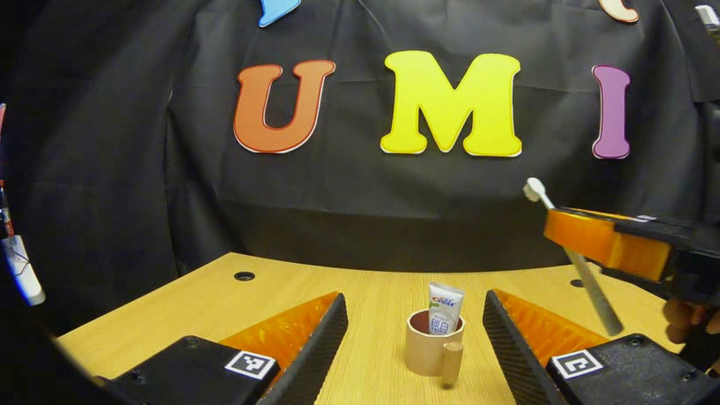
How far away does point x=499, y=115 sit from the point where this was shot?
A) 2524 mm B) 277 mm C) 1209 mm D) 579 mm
D) 579 mm
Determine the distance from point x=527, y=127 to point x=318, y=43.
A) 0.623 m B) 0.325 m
A) 0.623 m
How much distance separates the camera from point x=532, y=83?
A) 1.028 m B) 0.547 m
B) 0.547 m
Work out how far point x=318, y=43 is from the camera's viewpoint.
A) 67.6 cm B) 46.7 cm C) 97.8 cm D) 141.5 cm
A) 67.6 cm
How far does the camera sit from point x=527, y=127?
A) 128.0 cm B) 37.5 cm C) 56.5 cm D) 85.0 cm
C) 56.5 cm
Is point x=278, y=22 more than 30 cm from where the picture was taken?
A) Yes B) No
A) Yes
